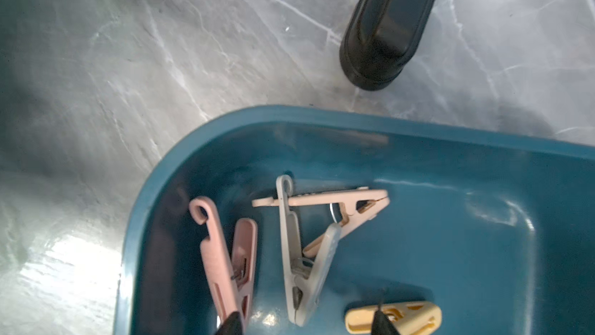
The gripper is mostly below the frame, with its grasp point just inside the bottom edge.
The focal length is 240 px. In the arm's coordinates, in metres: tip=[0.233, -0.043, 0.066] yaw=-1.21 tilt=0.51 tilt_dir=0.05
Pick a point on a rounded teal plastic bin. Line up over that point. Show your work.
Rounded teal plastic bin: at (343, 120)
Spot straight below the gripper: (297, 288)
Gap right in the picture ≈ 0.010 m
Gap up in the picture ≈ 0.073 m
Picture right, in the arm's axes = (cos(yaw), sin(yaw)) = (cos(-1.21), sin(-1.21)) = (0.353, -0.936)
Picture up, in the arm's axes = (-sin(yaw), cos(yaw)) = (0.936, 0.353)
Move = gap right * picture right + gap up * picture up = 0.010 * (0.353, -0.936) + 0.073 * (0.936, 0.353) = (0.072, 0.016) m
Target = tip + move = (0.233, -0.043) + (0.072, 0.016) = (0.305, -0.027) m
Length of the move = sqrt(0.072^2 + 0.016^2) = 0.074 m
Lined up before moving (within 0.02 m)? 0.074 >= 0.02, so no
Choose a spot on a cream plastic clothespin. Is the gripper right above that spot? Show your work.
Cream plastic clothespin: at (343, 204)
Spot straight below the gripper: (297, 288)
Gap right in the picture ≈ 0.028 m
Gap up in the picture ≈ 0.042 m
Picture right, in the arm's axes = (cos(yaw), sin(yaw)) = (cos(-1.21), sin(-1.21)) = (0.353, -0.936)
Picture up, in the arm's axes = (-sin(yaw), cos(yaw)) = (0.936, 0.353)
Move = gap right * picture right + gap up * picture up = 0.028 * (0.353, -0.936) + 0.042 * (0.936, 0.353) = (0.049, -0.011) m
Target = tip + move = (0.233, -0.043) + (0.049, -0.011) = (0.282, -0.054) m
Length of the move = sqrt(0.049^2 + (-0.011)^2) = 0.050 m
Lined up (within 0.02 m)? 0.050 >= 0.02, so no
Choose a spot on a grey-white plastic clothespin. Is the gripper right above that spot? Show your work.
Grey-white plastic clothespin: at (320, 270)
Spot straight below the gripper: (297, 288)
Gap right in the picture ≈ 0.011 m
Gap up in the picture ≈ 0.011 m
Picture right, in the arm's axes = (cos(yaw), sin(yaw)) = (cos(-1.21), sin(-1.21)) = (0.353, -0.936)
Picture up, in the arm's axes = (-sin(yaw), cos(yaw)) = (0.936, 0.353)
Move = gap right * picture right + gap up * picture up = 0.011 * (0.353, -0.936) + 0.011 * (0.936, 0.353) = (0.014, -0.006) m
Target = tip + move = (0.233, -0.043) + (0.014, -0.006) = (0.247, -0.049) m
Length of the move = sqrt(0.014^2 + (-0.006)^2) = 0.015 m
Lined up (within 0.02 m)? 0.015 < 0.02, so yes
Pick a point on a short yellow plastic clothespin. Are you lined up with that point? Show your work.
Short yellow plastic clothespin: at (409, 324)
Spot straight below the gripper: (297, 288)
Gap right in the picture ≈ 0.064 m
Gap up in the picture ≈ -0.021 m
Picture right, in the arm's axes = (cos(yaw), sin(yaw)) = (cos(-1.21), sin(-1.21)) = (0.353, -0.936)
Picture up, in the arm's axes = (-sin(yaw), cos(yaw)) = (0.936, 0.353)
Move = gap right * picture right + gap up * picture up = 0.064 * (0.353, -0.936) + (-0.021) * (0.936, 0.353) = (0.003, -0.067) m
Target = tip + move = (0.233, -0.043) + (0.003, -0.067) = (0.236, -0.110) m
Length of the move = sqrt(0.003^2 + (-0.067)^2) = 0.067 m
Lined up (within 0.02 m)? 0.067 >= 0.02, so no
